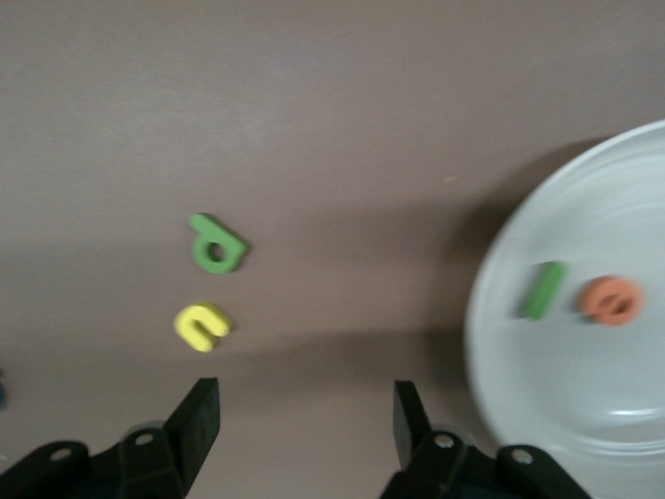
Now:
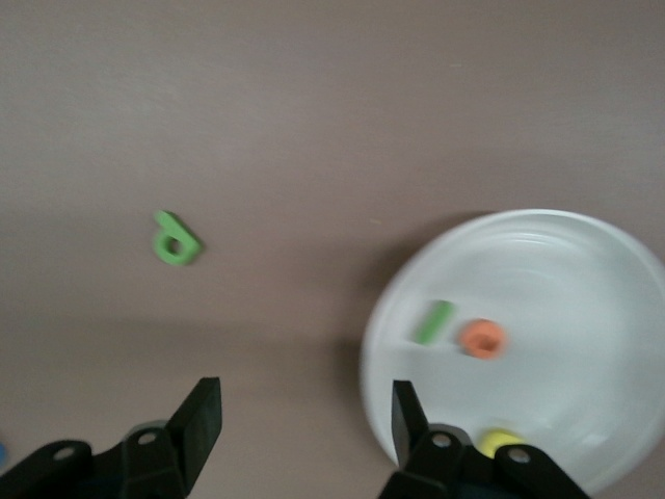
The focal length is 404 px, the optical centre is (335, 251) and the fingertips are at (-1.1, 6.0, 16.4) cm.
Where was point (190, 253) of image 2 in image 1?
[235, 257]
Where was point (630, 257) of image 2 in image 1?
out of view
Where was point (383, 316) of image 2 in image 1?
[482, 295]
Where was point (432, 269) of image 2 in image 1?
[535, 225]
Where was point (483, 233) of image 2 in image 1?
[595, 167]
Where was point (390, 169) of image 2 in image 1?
[459, 111]
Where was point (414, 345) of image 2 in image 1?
[520, 323]
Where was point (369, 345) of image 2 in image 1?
[471, 332]
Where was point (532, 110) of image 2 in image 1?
out of view
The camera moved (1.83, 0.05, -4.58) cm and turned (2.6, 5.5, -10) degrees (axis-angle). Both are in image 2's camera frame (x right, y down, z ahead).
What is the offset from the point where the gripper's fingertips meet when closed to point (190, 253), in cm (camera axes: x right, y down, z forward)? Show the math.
Match in image 1: (235, 257)
Lens distortion: small
With the camera's turn undone = (235, 257) rotated by (-2.6, -5.5, 10) degrees = (192, 254)
Parallax in x = 192 − 190 = 2 px, too small to triangulate
Depth ≈ 25.2 cm
Right of the camera = (x − centre x) × depth ÷ focal length = (190 − 335) × 25.2 ÷ 404 = -9.0 cm
Down from the camera = (y − centre y) × depth ÷ focal length = (253 − 251) × 25.2 ÷ 404 = 0.1 cm
Offset = (right, down, depth) − fingertips = (-9.0, 0.1, 25.2) − (-1.1, 6.0, 16.4) = (-7.9, -5.9, 8.8) cm
If I closed now, would that point be between the fingertips? no
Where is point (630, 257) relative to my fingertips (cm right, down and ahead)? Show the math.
Match in image 1: out of view, so can't triangulate
Depth ≈ 24.0 cm
Right of the camera ≈ 17.8 cm
Down from the camera ≈ 0.4 cm
Offset = (right, down, depth) − fingertips = (17.8, 0.4, 24.0) − (-1.1, 6.0, 16.4) = (18.9, -5.6, 7.6) cm
If I closed now, would that point be between the fingertips? no
